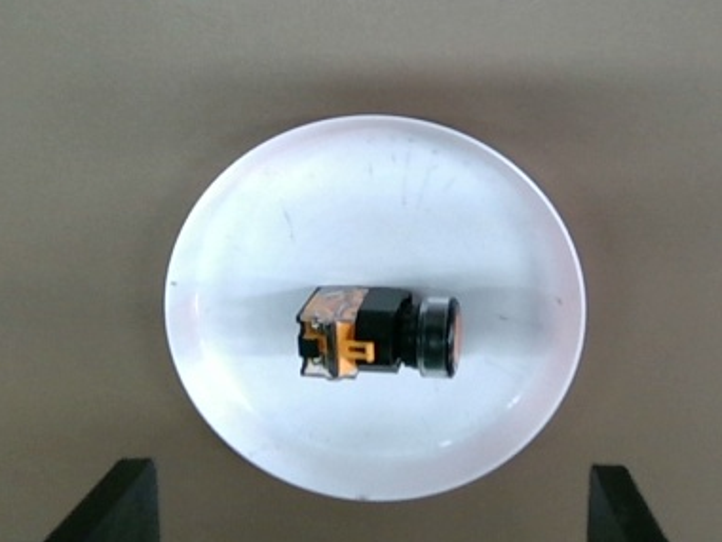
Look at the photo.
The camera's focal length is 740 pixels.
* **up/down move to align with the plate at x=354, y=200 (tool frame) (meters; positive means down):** -0.05
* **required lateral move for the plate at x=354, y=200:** left
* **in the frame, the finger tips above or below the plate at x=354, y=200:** below
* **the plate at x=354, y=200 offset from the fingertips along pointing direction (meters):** 0.17
